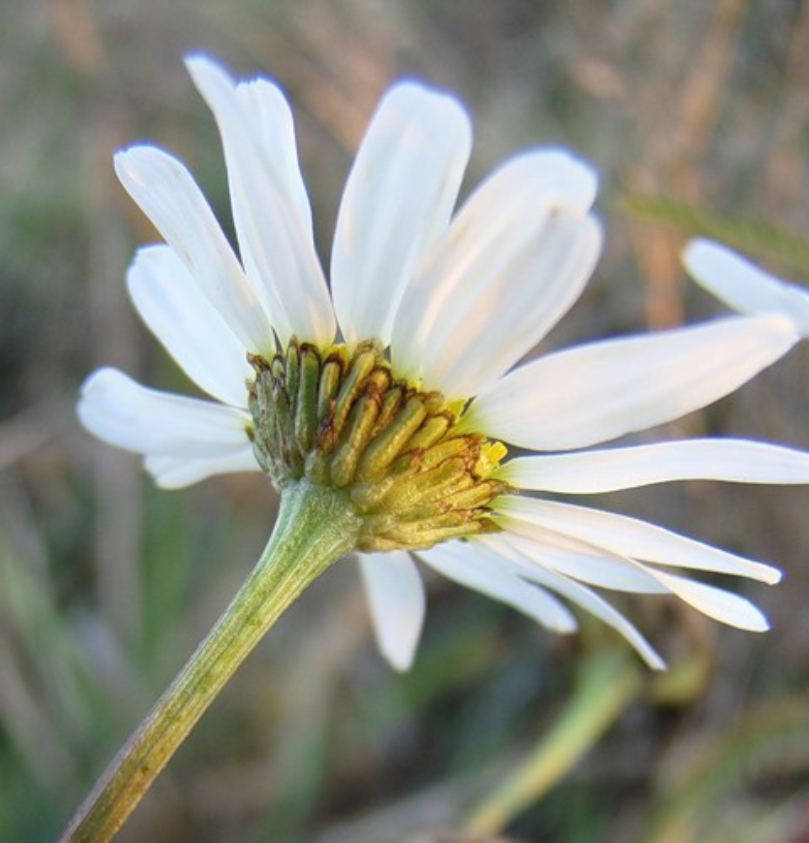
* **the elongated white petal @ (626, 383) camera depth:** 73 millimetres
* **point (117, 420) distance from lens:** 90 millimetres
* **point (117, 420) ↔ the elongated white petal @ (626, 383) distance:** 29 millimetres
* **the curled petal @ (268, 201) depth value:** 77 millimetres
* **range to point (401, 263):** 78 millimetres
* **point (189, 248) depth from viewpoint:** 78 millimetres
